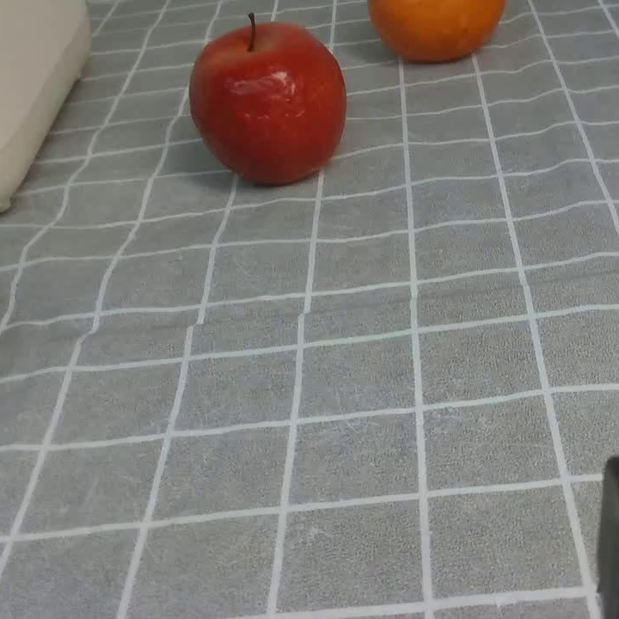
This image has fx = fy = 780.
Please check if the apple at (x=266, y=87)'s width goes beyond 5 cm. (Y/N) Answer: Y
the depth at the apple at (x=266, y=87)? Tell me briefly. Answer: The camera sees the apple at (x=266, y=87) at a depth of 37.9 cm.
